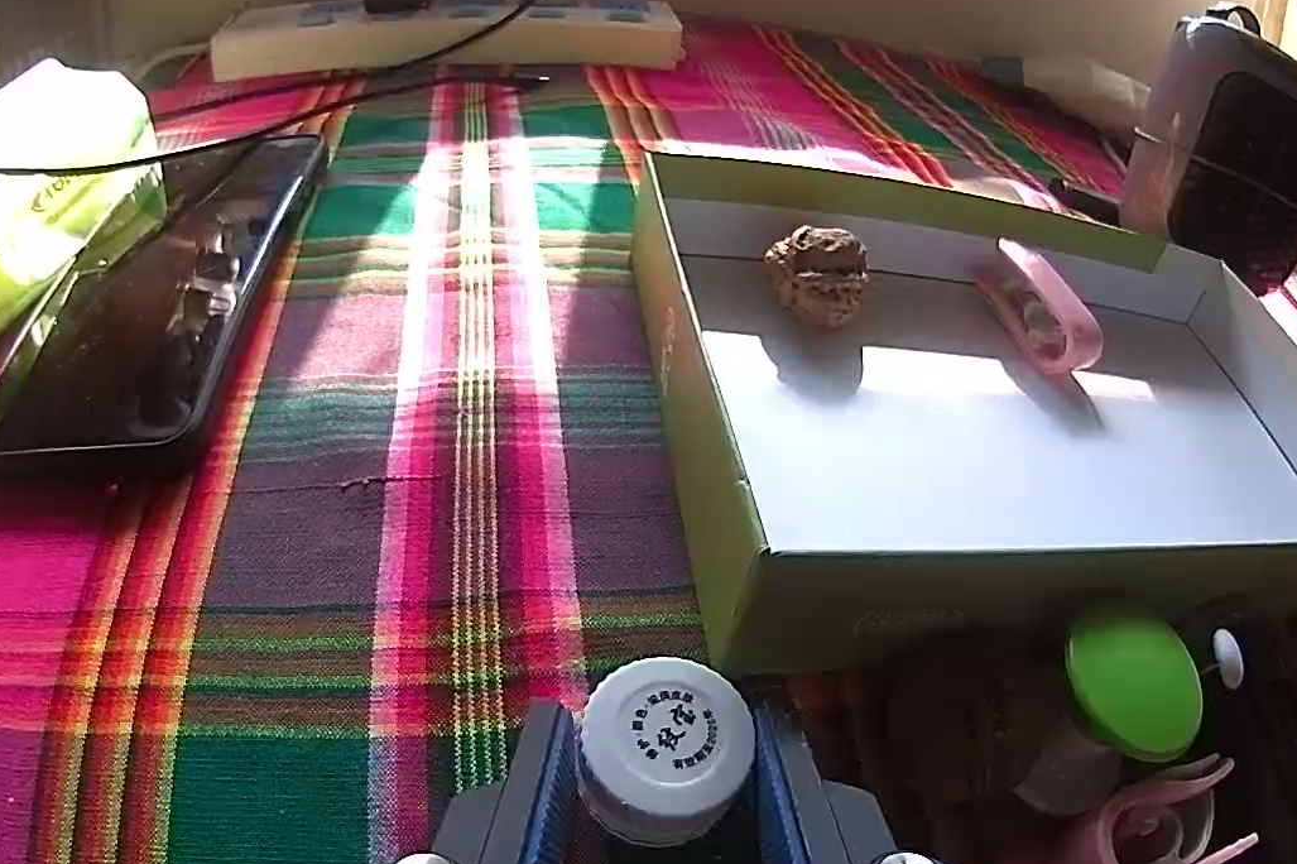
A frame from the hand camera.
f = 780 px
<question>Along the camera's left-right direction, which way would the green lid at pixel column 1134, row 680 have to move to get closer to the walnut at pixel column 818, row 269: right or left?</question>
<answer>Left.</answer>
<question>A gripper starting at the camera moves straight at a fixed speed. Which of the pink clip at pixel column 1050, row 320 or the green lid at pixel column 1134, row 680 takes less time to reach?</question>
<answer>The green lid.</answer>
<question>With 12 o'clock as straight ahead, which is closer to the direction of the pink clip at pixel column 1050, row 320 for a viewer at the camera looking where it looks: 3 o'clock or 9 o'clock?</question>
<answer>3 o'clock.</answer>
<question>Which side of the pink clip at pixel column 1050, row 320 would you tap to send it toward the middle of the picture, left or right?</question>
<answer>Right.</answer>
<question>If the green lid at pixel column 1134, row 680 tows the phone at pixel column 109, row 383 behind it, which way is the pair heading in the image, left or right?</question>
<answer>Right.</answer>
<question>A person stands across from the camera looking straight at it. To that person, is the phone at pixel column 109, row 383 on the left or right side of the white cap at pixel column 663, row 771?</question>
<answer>Right.</answer>
